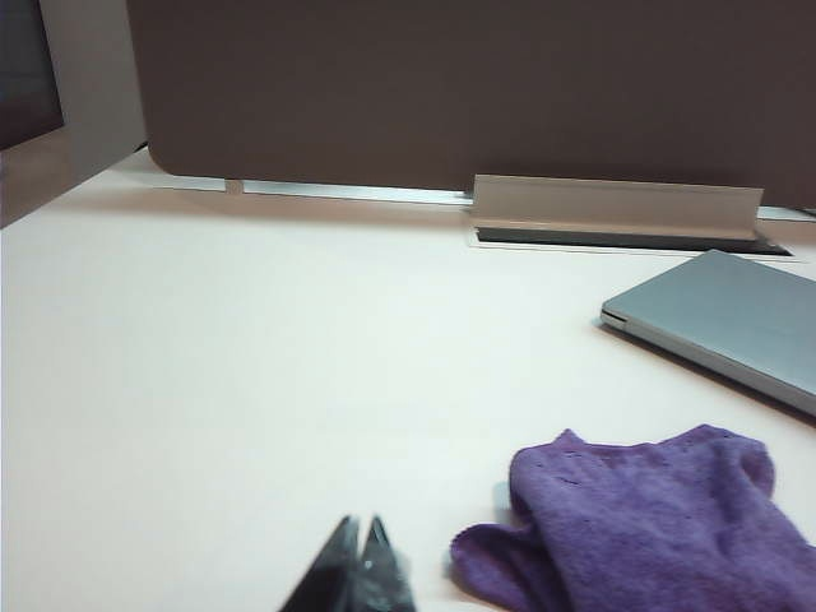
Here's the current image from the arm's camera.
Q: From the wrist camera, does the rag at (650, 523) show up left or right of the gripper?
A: Right for the rag at (650, 523).
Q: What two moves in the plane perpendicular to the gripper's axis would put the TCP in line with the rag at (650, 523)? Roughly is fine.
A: Move 12 cm right and 14 cm down.
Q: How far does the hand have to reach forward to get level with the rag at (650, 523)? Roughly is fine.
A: Approximately 13 cm.
